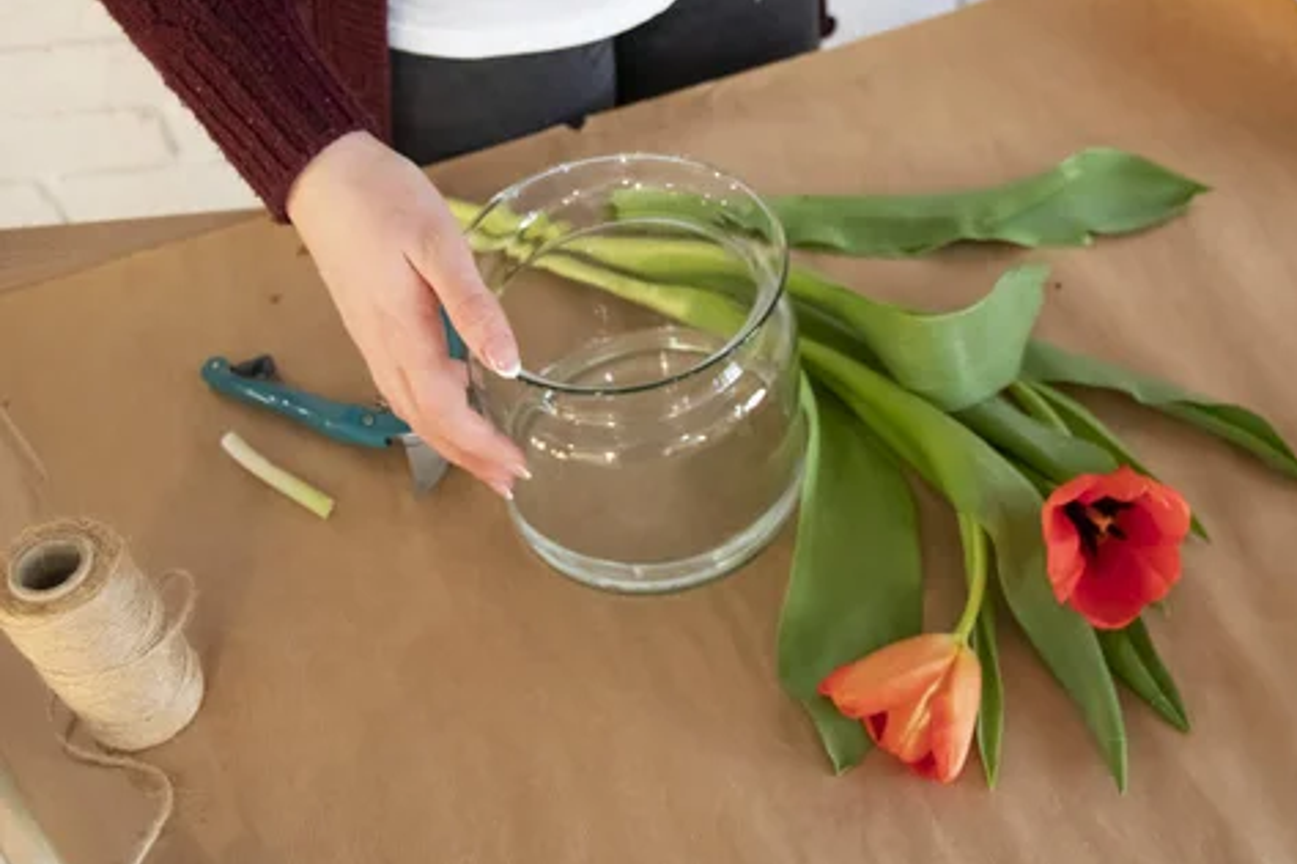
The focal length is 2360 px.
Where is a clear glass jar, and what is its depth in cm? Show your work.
Pixel: (645, 368)
Endpoints: (612, 160), (678, 588)
Span in pixels = √((678 − 612)² + (588 − 160)²) = 433 px
Real span ≈ 21.3 cm
Distance from the camera = focal length × real span ÷ span in pixels = 2360 × 21.3 ÷ 433 = 116.1 cm
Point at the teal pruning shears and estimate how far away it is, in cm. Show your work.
Pixel: (333, 412)
Endpoints: (201, 371), (448, 464)
Span in pixels = √((448 − 201)² + (464 − 371)²) = 264 px
Real span ≈ 13.5 cm
Distance from the camera = focal length × real span ÷ span in pixels = 2360 × 13.5 ÷ 264 = 120.7 cm
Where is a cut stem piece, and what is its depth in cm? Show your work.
Pixel: (278, 475)
Endpoints: (223, 440), (330, 514)
Span in pixels = √((330 − 223)² + (514 − 440)²) = 130 px
Real span ≈ 6.5 cm
Distance from the camera = focal length × real span ÷ span in pixels = 2360 × 6.5 ÷ 130 = 118.0 cm
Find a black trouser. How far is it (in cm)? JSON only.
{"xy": [623, 58], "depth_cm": 142.2}
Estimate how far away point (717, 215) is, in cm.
121.9
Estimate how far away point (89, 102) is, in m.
1.871
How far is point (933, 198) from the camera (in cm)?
130.5
